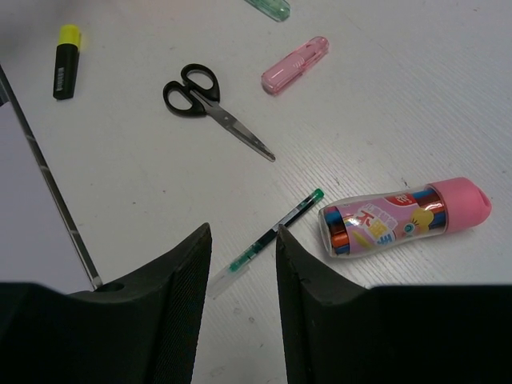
Which way to the thin green pen at 238,266 from the tool tip, left or right?
left
How far do I need to slide sideways to line up with the pink-capped tube at 286,71 (centimeters)? Round it.
right: 4
right of the claw: the black-handled scissors?
No.
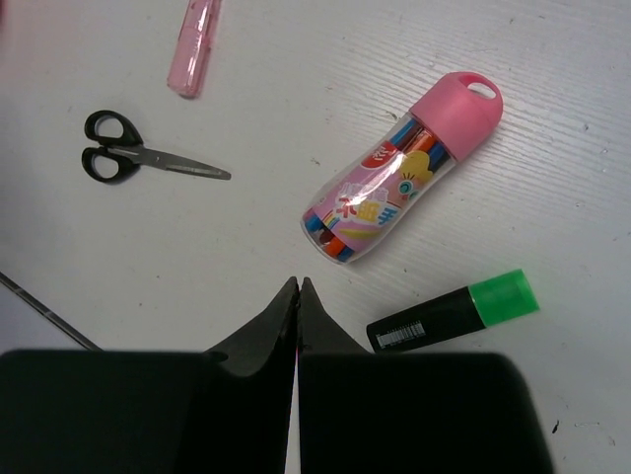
Which way to the pink-capped tube at 187,73 from the tool tip, left or right?
left
How far do I need to slide sideways to line up with the black green-capped marker (centimeters)? Round it.
right: 10
